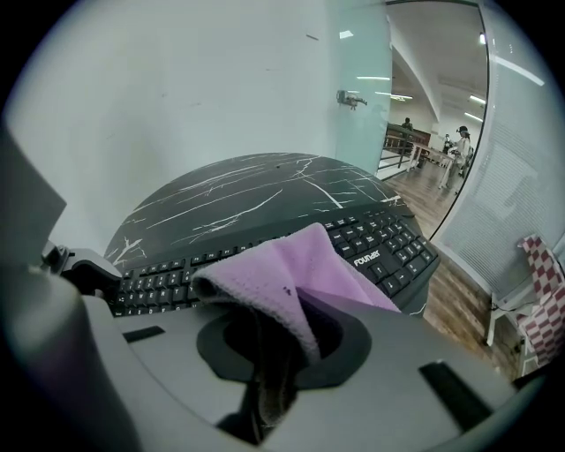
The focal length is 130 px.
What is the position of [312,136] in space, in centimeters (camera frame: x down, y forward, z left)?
(-57.5, 76.8, -18.3)

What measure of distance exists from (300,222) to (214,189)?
281 millimetres

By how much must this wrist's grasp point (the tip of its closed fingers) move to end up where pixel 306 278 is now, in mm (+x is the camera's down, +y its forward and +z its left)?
(-7, 1, -25)

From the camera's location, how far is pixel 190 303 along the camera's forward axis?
0.335 ft

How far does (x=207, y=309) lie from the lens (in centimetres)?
6.4

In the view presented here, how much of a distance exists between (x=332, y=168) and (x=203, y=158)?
0.553 meters

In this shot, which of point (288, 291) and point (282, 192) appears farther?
point (282, 192)

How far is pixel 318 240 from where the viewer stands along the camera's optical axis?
0.400 feet

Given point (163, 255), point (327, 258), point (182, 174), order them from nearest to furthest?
point (327, 258) → point (163, 255) → point (182, 174)

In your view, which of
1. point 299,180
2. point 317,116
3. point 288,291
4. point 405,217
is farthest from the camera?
point 317,116

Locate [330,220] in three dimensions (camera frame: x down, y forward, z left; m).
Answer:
(-0.006, 0.180, -0.064)

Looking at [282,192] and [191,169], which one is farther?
[191,169]

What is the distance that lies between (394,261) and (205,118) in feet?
2.459

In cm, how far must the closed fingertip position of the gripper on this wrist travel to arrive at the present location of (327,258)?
5.1

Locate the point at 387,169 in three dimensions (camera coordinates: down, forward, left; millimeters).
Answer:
(-1224, 2394, -2254)

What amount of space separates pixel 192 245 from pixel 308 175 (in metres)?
0.332

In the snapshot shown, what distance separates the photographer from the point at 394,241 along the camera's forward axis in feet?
0.474

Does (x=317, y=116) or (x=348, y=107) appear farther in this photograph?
(x=317, y=116)

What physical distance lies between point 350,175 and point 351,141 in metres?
0.655

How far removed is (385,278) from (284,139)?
79.5 cm

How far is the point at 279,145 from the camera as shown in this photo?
689mm

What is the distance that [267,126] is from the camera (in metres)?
0.597

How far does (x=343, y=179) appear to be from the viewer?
0.340m

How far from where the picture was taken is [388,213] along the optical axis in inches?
7.37

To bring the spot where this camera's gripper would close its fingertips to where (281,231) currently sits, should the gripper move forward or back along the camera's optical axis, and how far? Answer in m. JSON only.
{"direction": "forward", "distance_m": 0.062}

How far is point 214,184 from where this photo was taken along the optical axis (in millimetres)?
364

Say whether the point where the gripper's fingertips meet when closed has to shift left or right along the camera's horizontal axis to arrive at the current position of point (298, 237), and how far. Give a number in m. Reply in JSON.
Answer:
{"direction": "right", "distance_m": 0.020}
